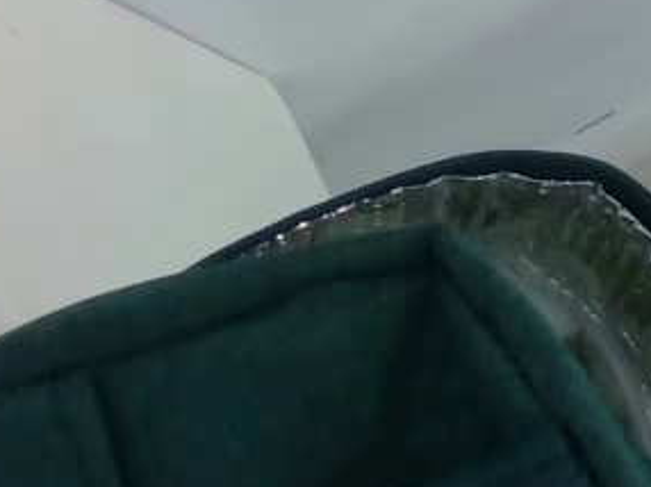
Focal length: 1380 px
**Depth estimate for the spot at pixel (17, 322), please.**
45.3 cm

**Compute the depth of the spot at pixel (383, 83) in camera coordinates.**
93.0 cm

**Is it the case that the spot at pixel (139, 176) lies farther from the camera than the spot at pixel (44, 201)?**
yep

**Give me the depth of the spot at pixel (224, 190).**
69.3 cm

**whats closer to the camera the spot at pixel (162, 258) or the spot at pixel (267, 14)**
the spot at pixel (162, 258)

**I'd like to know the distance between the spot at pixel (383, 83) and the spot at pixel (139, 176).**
35.4 cm

